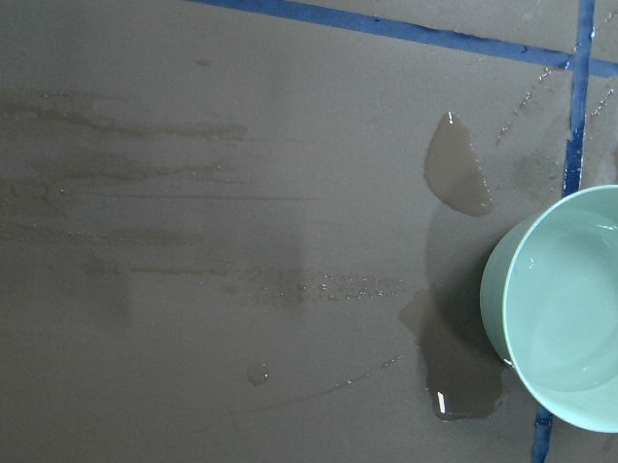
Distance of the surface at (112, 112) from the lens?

It's 23.6cm away.

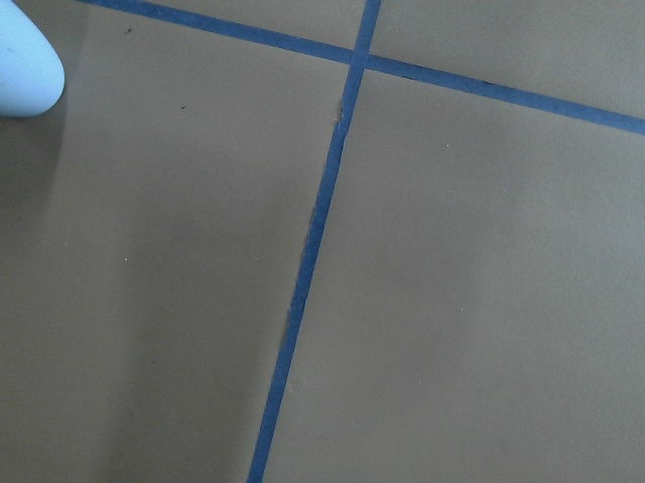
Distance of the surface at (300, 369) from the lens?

It's 32.2cm away.

